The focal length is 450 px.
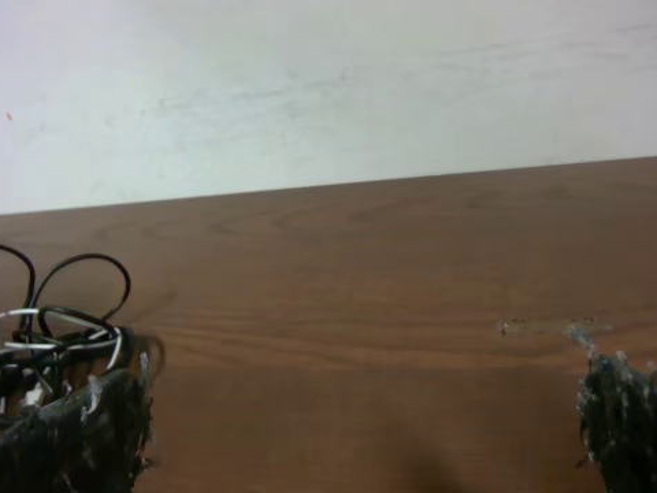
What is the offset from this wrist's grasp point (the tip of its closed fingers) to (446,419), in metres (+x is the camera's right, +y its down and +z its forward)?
(0.071, 0.075, 0.184)

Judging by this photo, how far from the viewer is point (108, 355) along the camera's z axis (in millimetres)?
393

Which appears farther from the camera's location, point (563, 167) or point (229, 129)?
point (229, 129)

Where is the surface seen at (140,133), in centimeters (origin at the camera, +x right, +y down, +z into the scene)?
(-28.3, -17.1, 68.1)

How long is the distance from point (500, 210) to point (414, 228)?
0.098 m

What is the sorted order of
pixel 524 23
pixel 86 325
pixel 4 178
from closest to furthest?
pixel 86 325, pixel 524 23, pixel 4 178

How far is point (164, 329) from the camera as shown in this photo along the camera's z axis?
419 millimetres

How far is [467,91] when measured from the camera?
54.0 centimetres

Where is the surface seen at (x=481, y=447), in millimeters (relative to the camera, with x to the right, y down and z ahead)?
(90, 118, 258)

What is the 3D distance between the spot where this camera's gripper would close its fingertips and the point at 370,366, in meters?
0.243

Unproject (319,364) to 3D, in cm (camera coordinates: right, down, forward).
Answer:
(-0.6, 9.1, 34.2)

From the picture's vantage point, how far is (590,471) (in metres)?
0.232

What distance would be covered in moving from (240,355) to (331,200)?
27.8 cm

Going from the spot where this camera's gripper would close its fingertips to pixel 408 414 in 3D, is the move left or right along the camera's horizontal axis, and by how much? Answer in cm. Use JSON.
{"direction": "right", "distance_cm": 4.8}

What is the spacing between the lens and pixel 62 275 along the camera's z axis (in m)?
0.553

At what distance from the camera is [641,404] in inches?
2.96

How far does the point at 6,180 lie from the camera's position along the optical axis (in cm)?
79.4

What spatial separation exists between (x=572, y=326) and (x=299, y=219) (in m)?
0.337

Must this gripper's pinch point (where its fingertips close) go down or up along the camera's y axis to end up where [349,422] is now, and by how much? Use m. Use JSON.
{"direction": "down", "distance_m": 0.081}

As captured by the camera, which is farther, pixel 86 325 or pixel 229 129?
pixel 229 129

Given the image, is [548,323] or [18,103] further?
[18,103]

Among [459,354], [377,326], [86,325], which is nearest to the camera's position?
[459,354]

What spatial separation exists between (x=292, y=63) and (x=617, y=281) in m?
0.447

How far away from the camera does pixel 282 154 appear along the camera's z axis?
0.644m

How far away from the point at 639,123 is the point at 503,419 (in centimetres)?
44.0

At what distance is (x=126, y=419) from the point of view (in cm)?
9.0

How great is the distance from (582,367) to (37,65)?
783 mm
